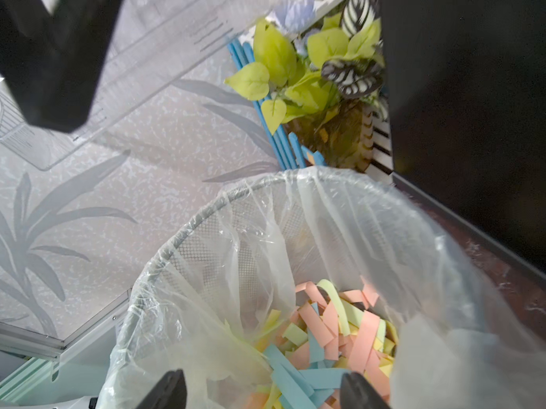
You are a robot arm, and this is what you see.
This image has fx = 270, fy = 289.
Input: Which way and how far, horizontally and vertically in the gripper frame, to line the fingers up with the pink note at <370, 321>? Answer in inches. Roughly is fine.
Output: 5 inches to the right and 6 inches down.
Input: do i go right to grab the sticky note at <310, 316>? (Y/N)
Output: Y.
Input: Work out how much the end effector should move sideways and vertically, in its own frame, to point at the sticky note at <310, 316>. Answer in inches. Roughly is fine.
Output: 2 inches to the right and 6 inches down.
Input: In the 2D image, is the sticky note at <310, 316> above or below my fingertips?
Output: Above.
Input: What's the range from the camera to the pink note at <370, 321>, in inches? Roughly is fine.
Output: About 13 inches.
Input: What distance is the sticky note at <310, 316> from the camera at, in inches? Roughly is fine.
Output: About 14 inches.
